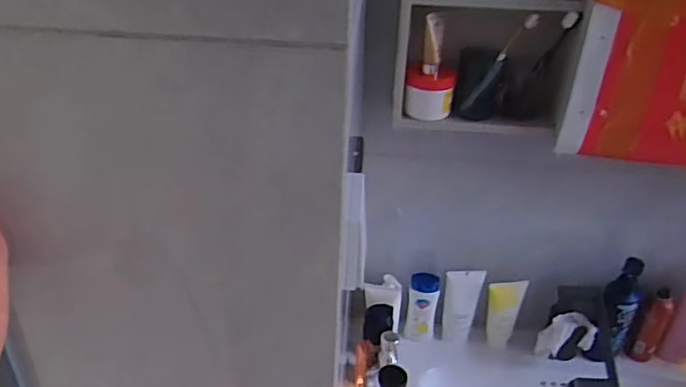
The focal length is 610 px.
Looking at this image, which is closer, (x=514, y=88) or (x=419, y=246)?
(x=514, y=88)

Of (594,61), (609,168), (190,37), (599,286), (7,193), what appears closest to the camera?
(190,37)

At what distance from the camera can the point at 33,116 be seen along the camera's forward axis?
390 mm

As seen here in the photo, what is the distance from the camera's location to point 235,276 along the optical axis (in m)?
0.436

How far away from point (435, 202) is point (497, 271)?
7.93 inches

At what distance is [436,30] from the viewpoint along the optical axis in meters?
0.915

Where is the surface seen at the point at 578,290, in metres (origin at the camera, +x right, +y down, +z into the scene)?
(0.487, 0.201, 1.264)

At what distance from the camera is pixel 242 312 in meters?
0.454

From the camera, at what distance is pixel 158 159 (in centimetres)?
39.5

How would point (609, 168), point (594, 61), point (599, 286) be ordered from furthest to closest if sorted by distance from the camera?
point (599, 286) > point (609, 168) > point (594, 61)

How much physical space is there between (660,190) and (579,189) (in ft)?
0.450

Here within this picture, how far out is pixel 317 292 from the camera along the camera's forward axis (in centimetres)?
43.8

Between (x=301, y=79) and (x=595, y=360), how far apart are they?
3.615ft

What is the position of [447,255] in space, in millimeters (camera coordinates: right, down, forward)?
(232, 137, 1352)

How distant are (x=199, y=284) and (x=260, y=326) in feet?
0.186

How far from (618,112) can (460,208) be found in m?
0.433

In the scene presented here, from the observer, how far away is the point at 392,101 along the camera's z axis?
100.7cm

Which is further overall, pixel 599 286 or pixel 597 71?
pixel 599 286

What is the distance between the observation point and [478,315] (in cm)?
131.7

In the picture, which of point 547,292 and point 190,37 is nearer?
point 190,37

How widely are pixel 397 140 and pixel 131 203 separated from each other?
0.840m

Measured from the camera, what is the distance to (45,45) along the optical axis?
364 millimetres

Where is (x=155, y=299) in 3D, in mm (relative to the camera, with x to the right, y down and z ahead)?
(-145, 82, 468)
